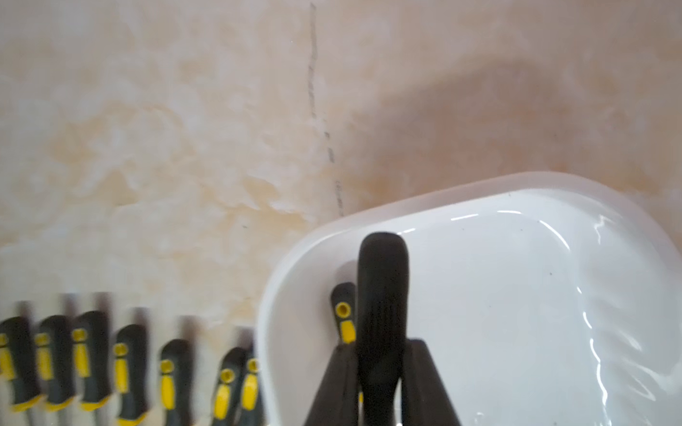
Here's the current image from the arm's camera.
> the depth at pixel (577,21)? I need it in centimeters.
14.9 cm.
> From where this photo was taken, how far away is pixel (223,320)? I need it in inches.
8.6 in.
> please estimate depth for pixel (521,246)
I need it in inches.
6.5 in.
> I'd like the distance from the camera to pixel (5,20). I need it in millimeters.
253 mm.
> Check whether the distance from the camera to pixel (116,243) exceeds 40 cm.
No.
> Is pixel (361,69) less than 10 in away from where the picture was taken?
Yes.
